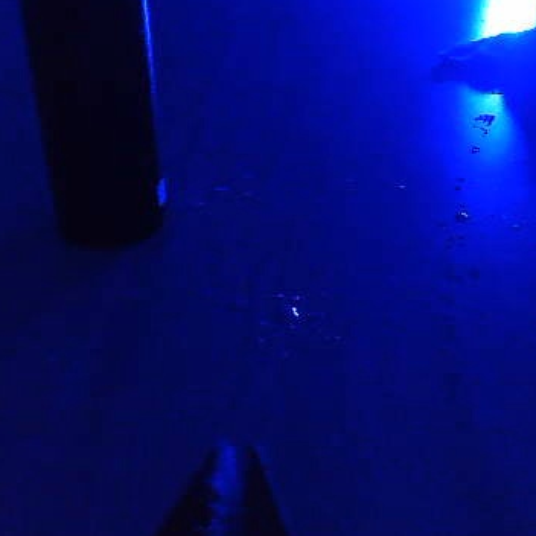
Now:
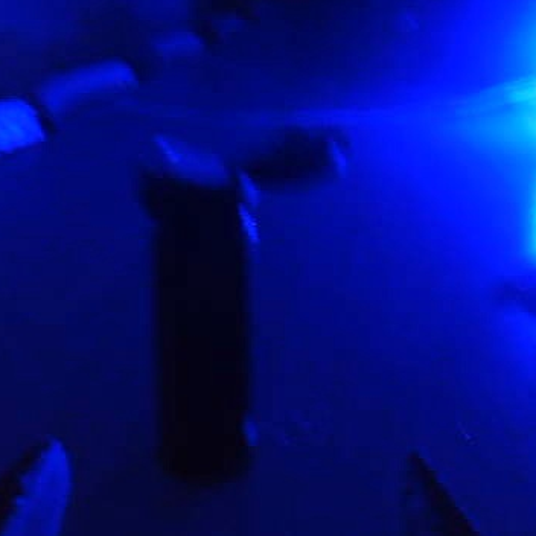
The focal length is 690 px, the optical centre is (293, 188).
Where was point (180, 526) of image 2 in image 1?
[86, 286]
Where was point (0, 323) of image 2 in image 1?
out of view
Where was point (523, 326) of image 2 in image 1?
[463, 95]
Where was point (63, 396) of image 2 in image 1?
out of view
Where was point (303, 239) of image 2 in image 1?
[225, 32]
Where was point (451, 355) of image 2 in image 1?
[388, 123]
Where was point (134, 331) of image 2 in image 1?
[31, 118]
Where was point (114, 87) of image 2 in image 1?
out of view
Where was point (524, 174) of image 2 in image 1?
out of view
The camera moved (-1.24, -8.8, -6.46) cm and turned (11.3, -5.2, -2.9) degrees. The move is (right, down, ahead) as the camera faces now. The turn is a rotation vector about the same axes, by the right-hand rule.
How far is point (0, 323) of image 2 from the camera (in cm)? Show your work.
In image 1: out of view, so can't triangulate
Depth by eye ≈ 67.0 cm
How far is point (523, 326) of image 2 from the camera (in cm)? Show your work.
In image 1: (463, 95)
Lens distortion: small
With the camera's turn undone = (463, 95) rotated by (-11.3, 5.2, 2.9) degrees = (531, 242)
Shift in y = 242 − 326 = -84 px
Pixels from centre = 242 − 188 = 54 px
Depth = (focal length × move down − pixels from centre × move ahead) / shift = (690 × (-8.8) − 54 × (-6.46)) / (-84) = (-6072 − (-348.84)) / (-84) = -5723.16 / (-84) = 68.1 cm
